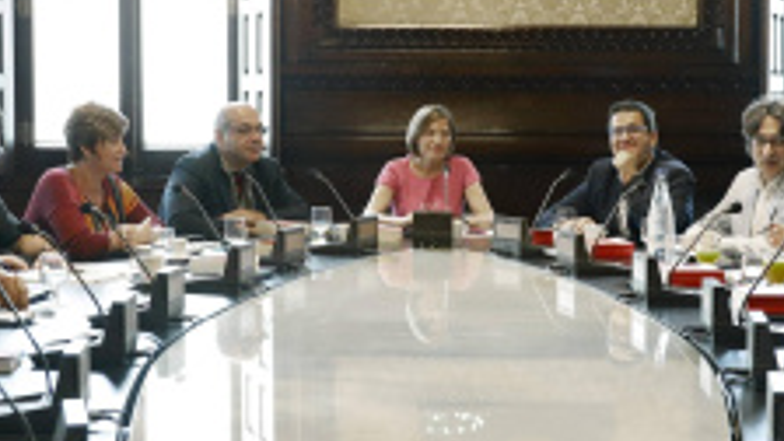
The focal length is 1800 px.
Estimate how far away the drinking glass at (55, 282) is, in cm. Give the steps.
Edges: (52, 250), (56, 307)
Physical span ≈ 14.2 cm
Apparent span = √((56 − 52)² + (307 − 250)²) = 57 px
Distance from the camera = focal length × physical span / apparent span = 1800 × 14.2 / 57 = 448.4 cm
